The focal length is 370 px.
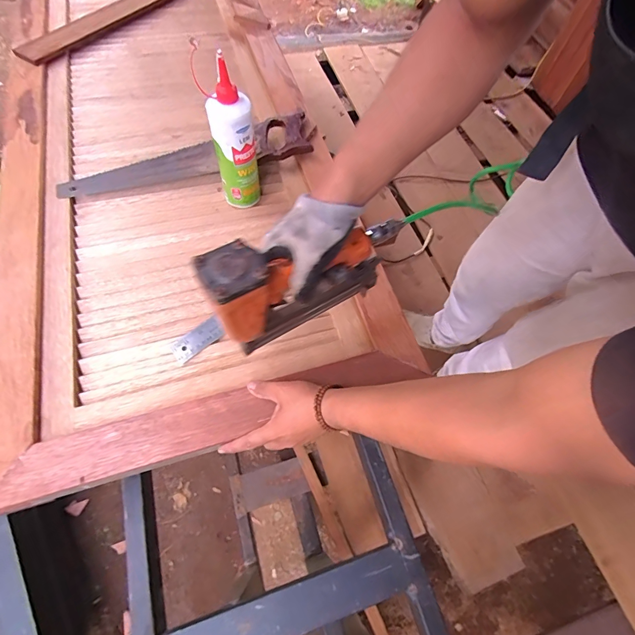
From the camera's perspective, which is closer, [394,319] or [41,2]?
[394,319]

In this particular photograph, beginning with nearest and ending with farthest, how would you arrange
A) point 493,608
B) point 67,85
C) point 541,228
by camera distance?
point 541,228 < point 67,85 < point 493,608

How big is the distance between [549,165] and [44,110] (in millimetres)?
898

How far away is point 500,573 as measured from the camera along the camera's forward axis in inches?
33.47

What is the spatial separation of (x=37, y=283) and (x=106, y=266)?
0.099 meters

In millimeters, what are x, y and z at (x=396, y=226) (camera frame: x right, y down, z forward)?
(98, -113, 454)

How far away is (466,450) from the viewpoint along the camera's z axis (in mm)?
273

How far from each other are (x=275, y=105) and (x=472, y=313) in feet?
1.974

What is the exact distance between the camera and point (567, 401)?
0.706 feet

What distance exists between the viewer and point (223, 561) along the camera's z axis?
143.4cm

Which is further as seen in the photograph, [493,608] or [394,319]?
[493,608]

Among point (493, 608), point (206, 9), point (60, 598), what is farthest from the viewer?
point (493, 608)

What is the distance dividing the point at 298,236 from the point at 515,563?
953 millimetres

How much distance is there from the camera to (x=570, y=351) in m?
0.244

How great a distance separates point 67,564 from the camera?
52.84 inches

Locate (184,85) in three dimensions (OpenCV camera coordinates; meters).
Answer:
(-0.307, -0.534, 0.847)

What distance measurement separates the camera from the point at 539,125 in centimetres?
161.1

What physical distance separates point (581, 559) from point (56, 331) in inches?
80.66

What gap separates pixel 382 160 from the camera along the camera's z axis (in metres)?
0.369

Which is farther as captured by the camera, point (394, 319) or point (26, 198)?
point (26, 198)

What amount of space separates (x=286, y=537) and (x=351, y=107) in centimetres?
186.6

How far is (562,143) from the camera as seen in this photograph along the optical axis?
15.87 inches

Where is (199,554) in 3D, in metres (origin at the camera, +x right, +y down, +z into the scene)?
(-0.459, 0.923, 1.429)
